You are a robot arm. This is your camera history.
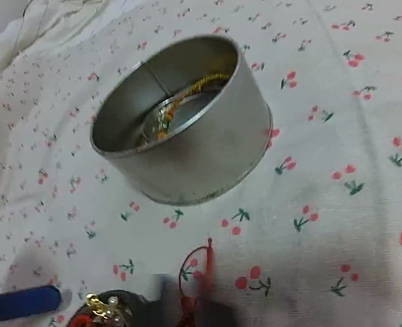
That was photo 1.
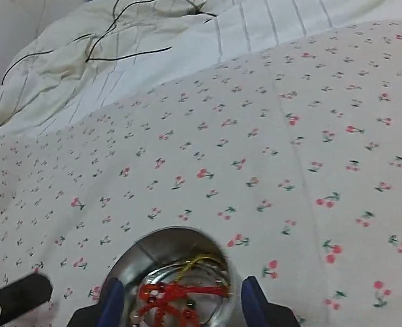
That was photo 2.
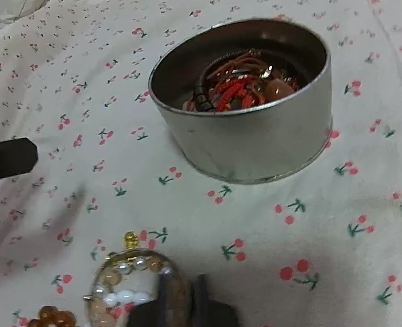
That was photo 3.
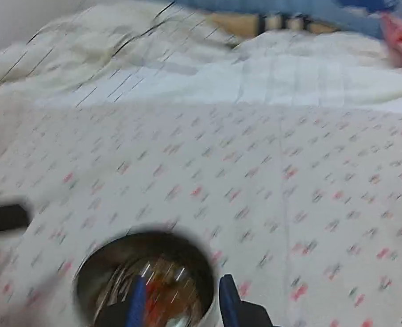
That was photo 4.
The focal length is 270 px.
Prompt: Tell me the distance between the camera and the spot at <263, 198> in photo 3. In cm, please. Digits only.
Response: 13.0

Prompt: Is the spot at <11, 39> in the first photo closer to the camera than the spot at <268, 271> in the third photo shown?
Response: No

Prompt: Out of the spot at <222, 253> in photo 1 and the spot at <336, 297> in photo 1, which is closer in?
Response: spot at <336, 297> in photo 1

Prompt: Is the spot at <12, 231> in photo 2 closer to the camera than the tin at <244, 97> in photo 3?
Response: No

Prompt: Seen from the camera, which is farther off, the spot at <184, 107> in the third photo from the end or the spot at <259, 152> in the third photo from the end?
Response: spot at <184, 107> in the third photo from the end

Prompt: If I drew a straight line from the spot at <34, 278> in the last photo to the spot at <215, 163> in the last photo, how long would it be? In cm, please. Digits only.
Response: 23.6

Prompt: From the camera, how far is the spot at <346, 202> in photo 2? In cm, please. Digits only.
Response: 18.2

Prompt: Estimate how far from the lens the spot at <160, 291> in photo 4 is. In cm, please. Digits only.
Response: 17.8

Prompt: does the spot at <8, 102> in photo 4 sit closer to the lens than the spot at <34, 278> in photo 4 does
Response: No

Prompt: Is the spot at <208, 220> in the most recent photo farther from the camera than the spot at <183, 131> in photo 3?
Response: Yes

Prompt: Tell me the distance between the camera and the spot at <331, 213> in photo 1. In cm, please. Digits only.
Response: 10.4

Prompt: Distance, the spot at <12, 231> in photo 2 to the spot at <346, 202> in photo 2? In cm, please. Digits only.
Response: 40.8

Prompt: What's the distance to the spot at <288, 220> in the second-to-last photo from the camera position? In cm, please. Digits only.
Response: 11.8

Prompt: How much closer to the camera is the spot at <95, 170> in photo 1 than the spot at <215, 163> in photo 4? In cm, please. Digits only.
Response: 12.3

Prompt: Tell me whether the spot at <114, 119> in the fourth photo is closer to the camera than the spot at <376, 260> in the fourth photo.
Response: No

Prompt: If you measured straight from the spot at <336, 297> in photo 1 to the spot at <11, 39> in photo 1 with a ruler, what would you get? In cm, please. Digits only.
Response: 83.1

